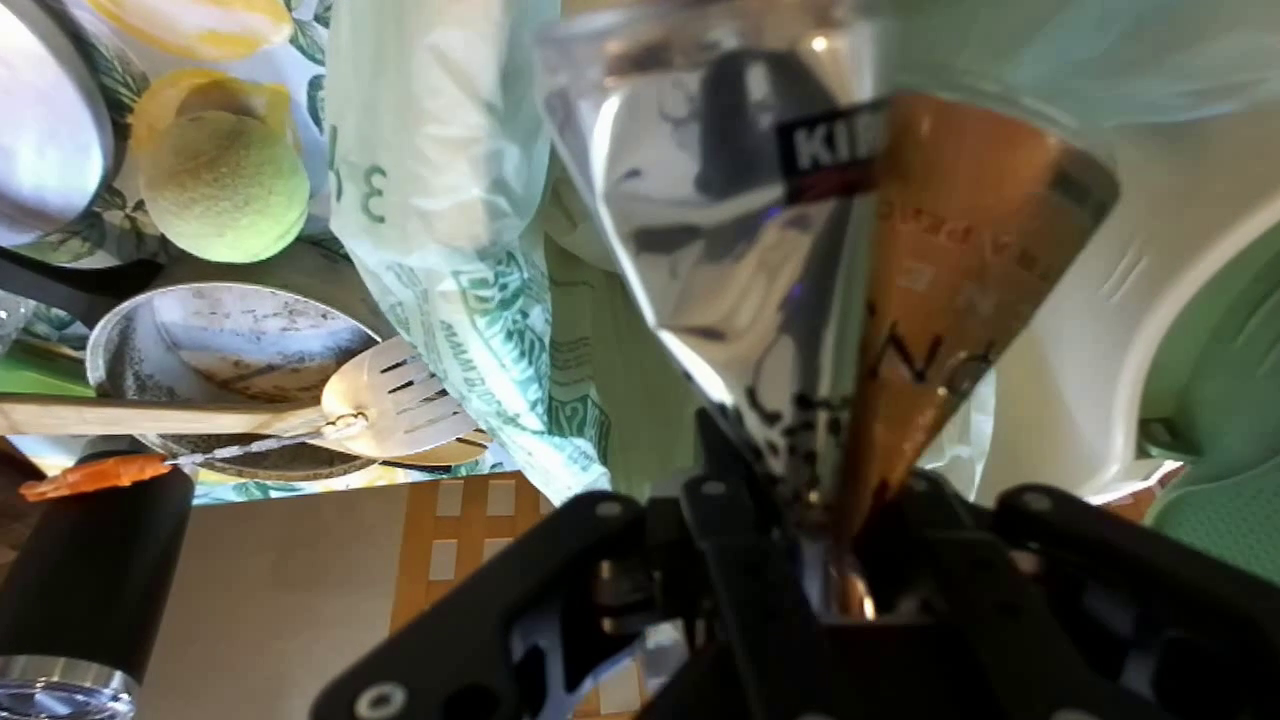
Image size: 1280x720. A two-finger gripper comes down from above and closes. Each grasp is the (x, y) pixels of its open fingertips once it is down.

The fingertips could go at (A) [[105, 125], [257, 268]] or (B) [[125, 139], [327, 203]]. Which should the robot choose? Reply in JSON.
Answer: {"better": "B", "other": "slips"}

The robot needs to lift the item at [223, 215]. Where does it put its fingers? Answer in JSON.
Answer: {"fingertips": [[120, 126], [327, 227]]}

